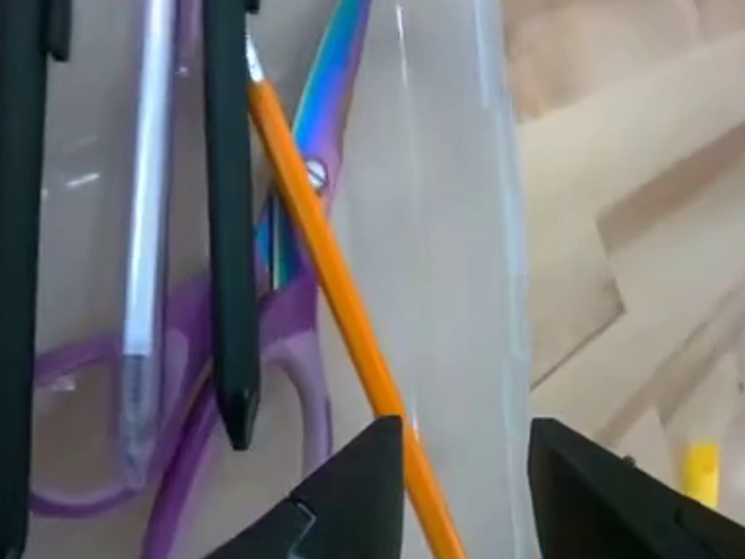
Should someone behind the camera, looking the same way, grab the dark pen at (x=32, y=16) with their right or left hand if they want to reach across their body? Right
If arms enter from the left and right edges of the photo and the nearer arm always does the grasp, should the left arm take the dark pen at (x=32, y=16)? Yes
